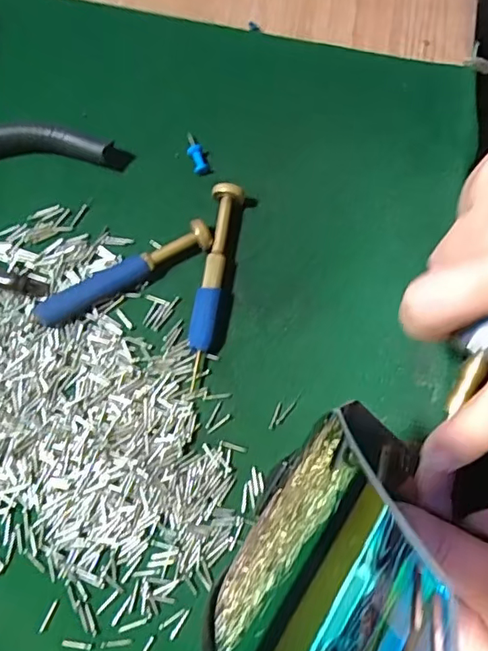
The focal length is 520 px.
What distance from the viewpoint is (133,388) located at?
0.23 meters

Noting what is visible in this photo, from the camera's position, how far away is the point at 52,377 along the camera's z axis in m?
0.23

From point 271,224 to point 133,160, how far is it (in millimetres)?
78

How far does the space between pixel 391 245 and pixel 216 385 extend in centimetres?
10.8

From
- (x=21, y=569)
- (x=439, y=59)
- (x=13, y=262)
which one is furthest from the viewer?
(x=439, y=59)

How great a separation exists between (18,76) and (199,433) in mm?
226

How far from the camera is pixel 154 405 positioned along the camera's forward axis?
22.9 cm

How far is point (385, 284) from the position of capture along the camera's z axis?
244 mm

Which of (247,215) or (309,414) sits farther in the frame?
(247,215)

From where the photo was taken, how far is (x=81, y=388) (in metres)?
0.23

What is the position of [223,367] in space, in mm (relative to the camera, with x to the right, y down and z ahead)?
(-9, 19, 237)

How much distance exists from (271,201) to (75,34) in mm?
149

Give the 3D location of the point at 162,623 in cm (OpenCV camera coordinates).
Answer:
(-3.3, 12.0, 21.0)

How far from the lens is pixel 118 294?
0.24m

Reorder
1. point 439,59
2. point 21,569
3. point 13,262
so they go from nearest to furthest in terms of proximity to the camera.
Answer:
point 21,569 → point 13,262 → point 439,59

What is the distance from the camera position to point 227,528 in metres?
0.22

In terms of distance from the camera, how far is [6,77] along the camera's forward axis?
29.4cm

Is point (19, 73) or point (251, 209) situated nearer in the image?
point (251, 209)

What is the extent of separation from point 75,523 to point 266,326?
4.65 inches

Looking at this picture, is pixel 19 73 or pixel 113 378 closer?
pixel 113 378

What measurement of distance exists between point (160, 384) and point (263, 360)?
48mm

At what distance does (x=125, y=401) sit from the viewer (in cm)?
23.0

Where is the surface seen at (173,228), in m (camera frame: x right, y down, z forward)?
(-0.034, -0.047, 0.251)
